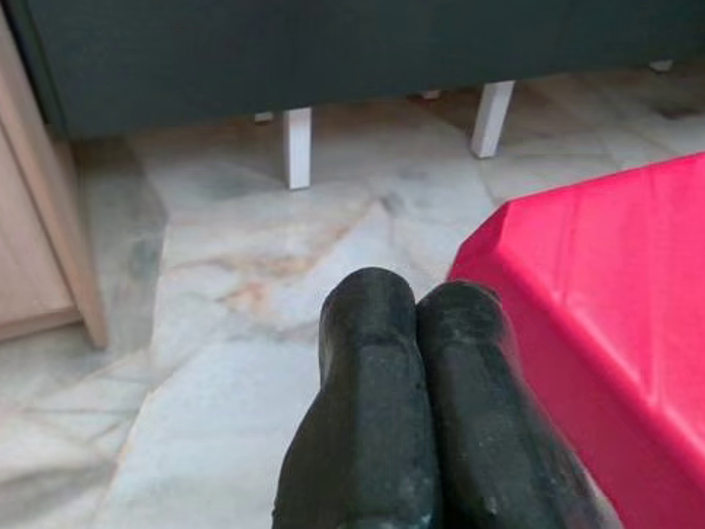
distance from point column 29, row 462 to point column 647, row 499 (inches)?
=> roughly 27.0 inches
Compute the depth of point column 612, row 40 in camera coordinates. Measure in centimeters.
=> roughly 103.2 centimeters
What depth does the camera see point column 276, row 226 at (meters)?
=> roughly 1.034 meters
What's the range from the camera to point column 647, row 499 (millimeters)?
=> roughly 272 millimeters
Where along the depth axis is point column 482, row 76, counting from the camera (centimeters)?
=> roughly 97.4 centimeters
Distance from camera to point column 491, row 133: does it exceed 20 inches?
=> yep
